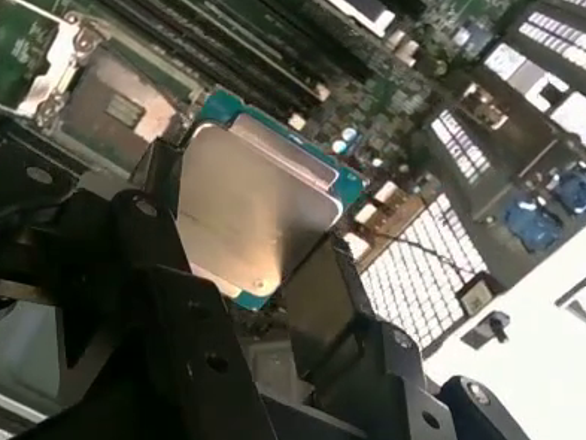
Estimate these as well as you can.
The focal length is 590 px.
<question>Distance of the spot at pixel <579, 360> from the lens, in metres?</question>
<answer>Close to 0.474 metres.</answer>
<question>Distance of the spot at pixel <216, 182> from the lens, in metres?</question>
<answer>Close to 0.137 metres.</answer>
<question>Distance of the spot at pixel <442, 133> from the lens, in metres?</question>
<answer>Close to 0.320 metres.</answer>
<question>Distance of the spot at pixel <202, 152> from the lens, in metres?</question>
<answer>Close to 0.135 metres.</answer>
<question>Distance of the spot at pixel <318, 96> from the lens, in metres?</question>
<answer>Close to 0.317 metres.</answer>
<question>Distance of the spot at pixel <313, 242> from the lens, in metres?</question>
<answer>Close to 0.148 metres.</answer>
